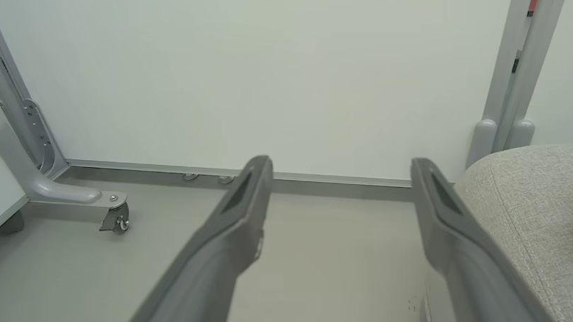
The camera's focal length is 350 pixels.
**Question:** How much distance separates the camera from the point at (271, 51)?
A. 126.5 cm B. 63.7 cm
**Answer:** B

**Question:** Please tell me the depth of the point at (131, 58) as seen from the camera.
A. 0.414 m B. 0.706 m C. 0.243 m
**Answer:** B

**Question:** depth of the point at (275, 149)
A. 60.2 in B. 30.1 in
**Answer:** B

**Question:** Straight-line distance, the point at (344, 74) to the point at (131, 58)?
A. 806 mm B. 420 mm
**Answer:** B

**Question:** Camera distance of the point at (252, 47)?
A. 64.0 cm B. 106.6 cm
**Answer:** A

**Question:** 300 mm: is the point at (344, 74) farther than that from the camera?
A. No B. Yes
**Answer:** B

